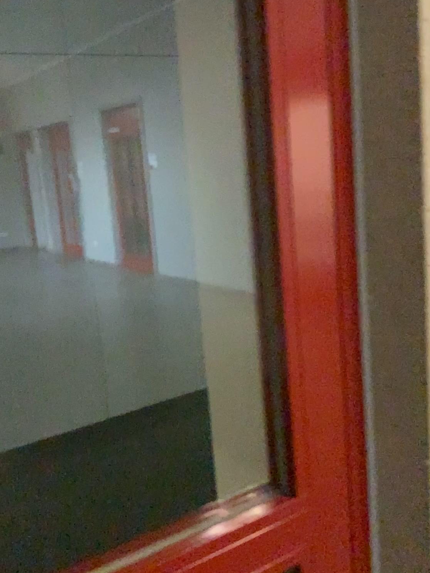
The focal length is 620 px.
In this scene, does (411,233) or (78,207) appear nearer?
(411,233)

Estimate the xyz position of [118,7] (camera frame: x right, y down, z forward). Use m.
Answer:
(-0.54, -1.56, 3.37)

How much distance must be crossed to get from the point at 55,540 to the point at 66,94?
2.20 metres

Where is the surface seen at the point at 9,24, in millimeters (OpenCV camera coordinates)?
(-1047, -1330, 3051)

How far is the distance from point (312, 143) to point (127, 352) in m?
3.06

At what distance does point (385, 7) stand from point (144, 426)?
10.5 ft

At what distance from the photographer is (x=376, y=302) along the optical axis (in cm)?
82

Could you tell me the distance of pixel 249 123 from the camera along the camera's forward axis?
76cm

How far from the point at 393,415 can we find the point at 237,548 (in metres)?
0.27

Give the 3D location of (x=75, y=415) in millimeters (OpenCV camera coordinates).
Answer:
(-803, 742, 3563)

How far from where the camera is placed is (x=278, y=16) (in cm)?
69

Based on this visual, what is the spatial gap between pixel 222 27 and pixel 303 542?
0.98 meters

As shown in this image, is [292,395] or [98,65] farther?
[98,65]

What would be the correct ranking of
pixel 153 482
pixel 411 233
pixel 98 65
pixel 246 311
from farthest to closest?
pixel 98 65 > pixel 153 482 > pixel 246 311 > pixel 411 233

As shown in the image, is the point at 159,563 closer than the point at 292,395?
Yes

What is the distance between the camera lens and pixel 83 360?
139 inches

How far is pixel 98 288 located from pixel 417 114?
9.63 feet

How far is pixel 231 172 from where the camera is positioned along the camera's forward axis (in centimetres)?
129

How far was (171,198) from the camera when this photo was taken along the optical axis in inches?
146

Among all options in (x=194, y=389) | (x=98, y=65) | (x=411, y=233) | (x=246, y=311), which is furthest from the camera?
(x=194, y=389)

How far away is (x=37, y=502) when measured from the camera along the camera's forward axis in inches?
114

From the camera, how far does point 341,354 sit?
31.7 inches

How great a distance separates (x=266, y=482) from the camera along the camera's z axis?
903 mm
